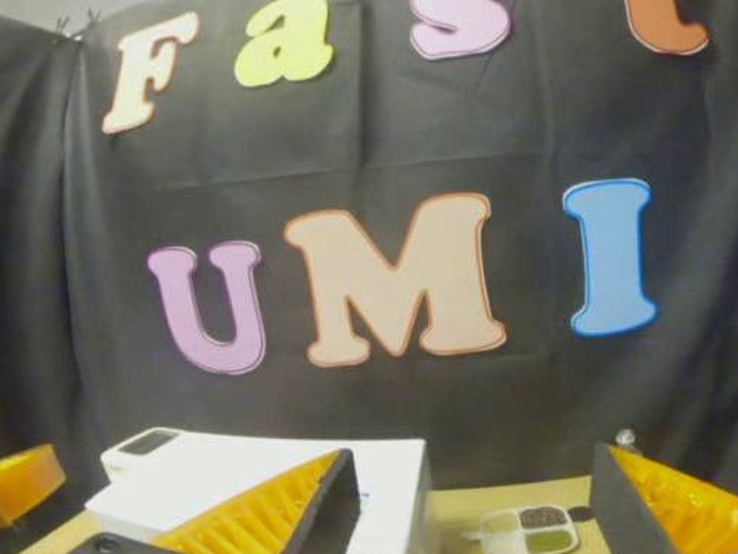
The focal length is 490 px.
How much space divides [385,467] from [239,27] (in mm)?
976

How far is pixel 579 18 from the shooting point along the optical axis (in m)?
0.704

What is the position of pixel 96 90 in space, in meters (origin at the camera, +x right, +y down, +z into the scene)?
(-0.715, -0.497, 0.956)

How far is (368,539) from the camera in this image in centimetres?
42.4

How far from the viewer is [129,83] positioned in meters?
0.935

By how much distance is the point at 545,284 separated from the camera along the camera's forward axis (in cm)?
76.6

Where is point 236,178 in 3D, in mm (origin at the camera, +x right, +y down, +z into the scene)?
(-263, -211, 878)

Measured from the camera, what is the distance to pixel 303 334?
875 mm

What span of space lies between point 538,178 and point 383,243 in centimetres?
29.8

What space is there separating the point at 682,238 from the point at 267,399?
2.842 ft

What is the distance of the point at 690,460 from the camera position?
739 mm

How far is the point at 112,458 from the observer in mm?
689

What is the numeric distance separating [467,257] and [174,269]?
592mm

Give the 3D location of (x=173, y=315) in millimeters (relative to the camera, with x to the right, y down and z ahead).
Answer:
(-419, 94, 941)

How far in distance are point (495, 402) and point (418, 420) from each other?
149mm

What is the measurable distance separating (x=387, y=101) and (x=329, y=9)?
27.6 cm

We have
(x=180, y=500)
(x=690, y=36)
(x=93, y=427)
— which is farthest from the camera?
(x=93, y=427)

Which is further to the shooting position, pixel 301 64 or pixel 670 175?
pixel 301 64

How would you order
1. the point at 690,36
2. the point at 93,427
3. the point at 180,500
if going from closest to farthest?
1. the point at 180,500
2. the point at 690,36
3. the point at 93,427

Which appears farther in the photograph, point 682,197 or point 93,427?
point 93,427

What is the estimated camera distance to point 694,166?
2.239 feet

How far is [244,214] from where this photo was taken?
879mm
